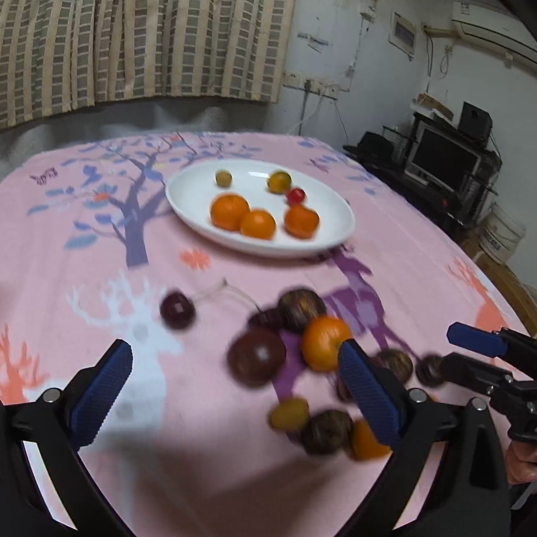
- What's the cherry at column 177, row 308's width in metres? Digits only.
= 0.028
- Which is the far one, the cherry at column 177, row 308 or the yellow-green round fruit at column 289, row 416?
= cherry
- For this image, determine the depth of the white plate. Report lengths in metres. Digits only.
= 0.338
